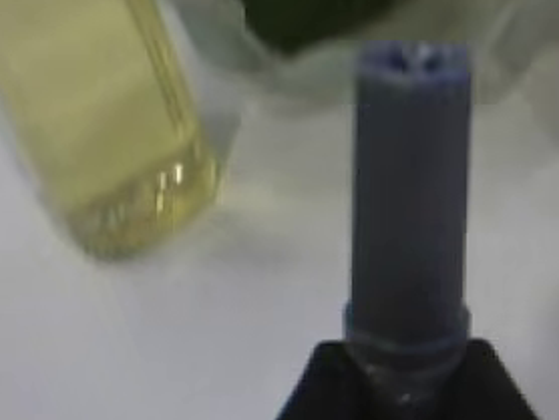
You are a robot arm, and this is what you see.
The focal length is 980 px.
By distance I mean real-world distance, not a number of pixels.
Tell me how far it is between pixel <57, 203> and pixel <298, 416>.
Answer: 10.7in.
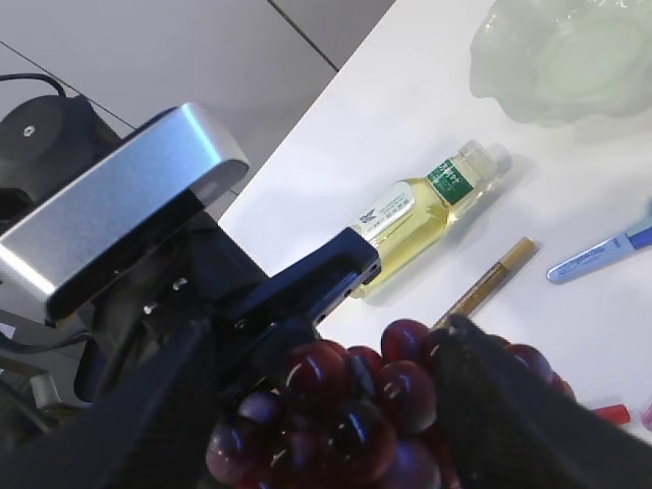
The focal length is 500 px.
Tell me how far it is between the gold pen at <489, 280> and the bottle at <428, 209>.
Answer: 3.6in.
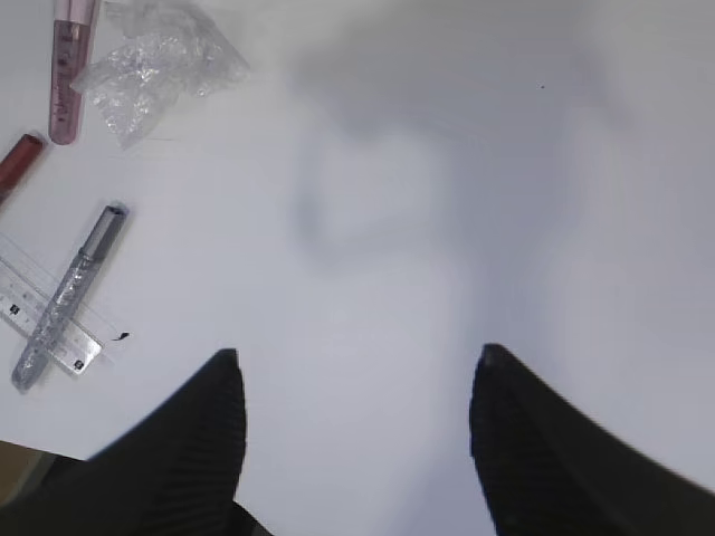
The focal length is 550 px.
Tell me how far it is between pixel <393, 495> and the lip gloss at <70, 68>.
Answer: 12.5in.
